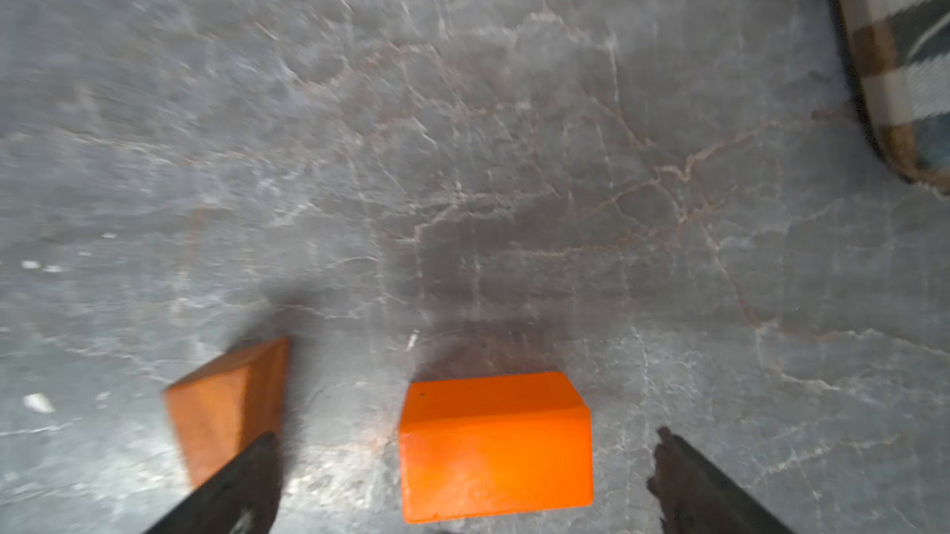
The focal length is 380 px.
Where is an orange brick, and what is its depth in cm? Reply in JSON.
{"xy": [493, 437], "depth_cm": 11.7}
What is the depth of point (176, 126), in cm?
13.3
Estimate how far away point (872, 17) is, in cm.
12.8
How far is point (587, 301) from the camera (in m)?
0.14
